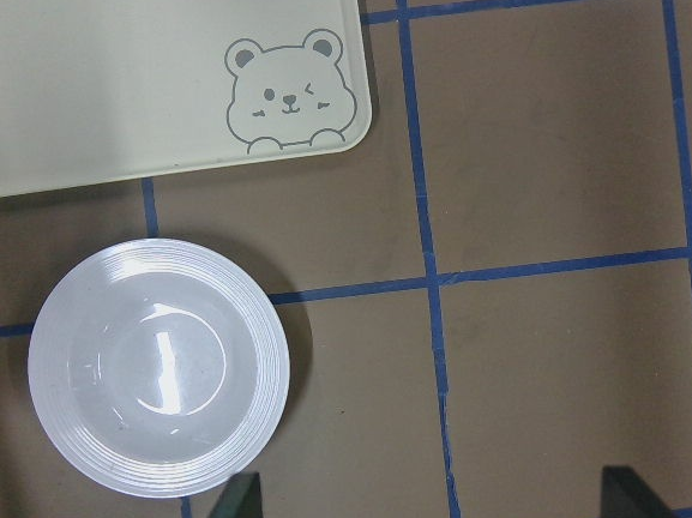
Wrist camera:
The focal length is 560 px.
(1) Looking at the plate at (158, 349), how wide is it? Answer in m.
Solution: 0.221 meters
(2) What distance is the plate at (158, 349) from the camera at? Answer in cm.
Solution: 49.9 centimeters
